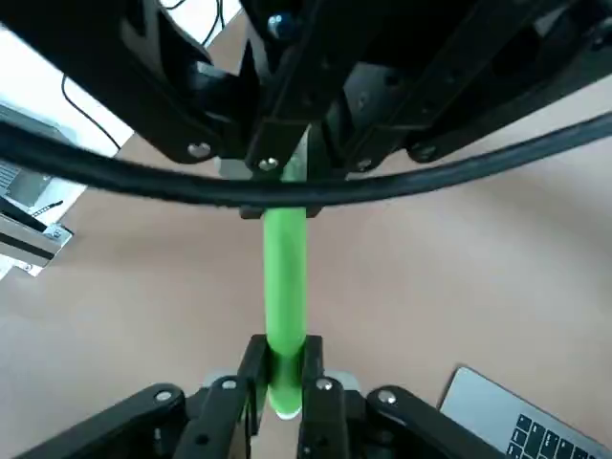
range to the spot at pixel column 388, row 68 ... 7.0 centimeters
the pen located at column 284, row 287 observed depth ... 12.9 centimeters
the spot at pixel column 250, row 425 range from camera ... 11.4 centimeters
